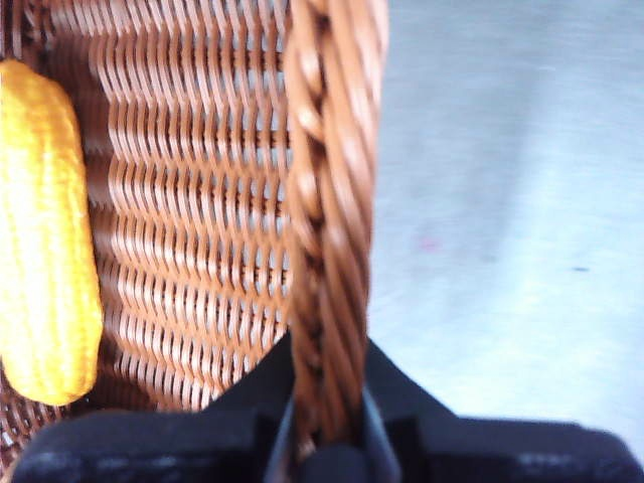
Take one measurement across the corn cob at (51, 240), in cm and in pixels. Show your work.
True size ≈ 14.3 cm
Endpoints: (51, 82), (51, 405)
Apparent size = 405 - 82 = 323 px
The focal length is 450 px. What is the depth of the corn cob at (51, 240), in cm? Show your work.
Depth = focal length · true size / apparent size = 450 · 14.3 / 323 = 19.9 cm
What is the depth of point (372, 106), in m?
0.078
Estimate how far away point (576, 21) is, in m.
0.248
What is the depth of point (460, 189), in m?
0.275
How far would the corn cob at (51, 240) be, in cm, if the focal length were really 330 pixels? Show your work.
Depth = focal length · true size / apparent size = 330 · 14.3 / 323 = 14.6 cm
